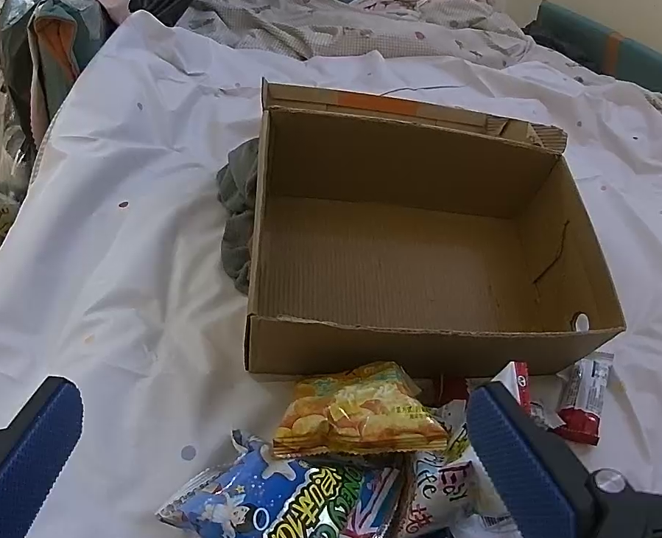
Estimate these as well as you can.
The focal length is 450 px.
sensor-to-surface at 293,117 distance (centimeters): 34.8
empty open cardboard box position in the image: 418,253
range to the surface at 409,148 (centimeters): 38.2
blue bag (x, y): 293,518
